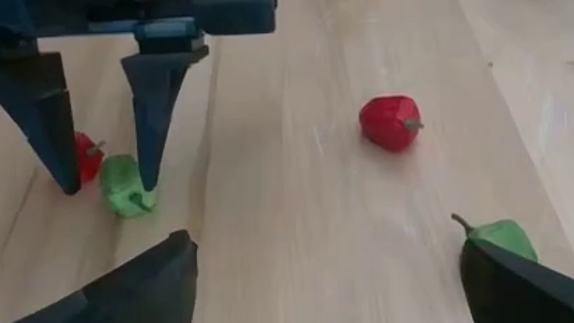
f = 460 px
the pepper seen at (x=390, y=112)_width:
34 millimetres
depth reading for the pepper seen at (x=390, y=112):
255 millimetres
